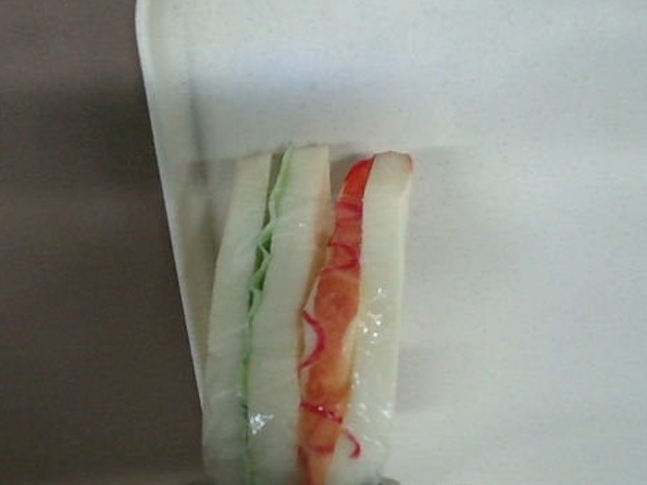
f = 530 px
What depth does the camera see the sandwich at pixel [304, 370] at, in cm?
around 11.0cm

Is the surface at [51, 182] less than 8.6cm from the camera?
nope

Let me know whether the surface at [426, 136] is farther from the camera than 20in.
nope

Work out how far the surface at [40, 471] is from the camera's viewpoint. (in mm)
around 224mm

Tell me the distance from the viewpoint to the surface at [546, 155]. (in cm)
around 18.2cm

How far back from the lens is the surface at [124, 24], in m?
around 0.171m

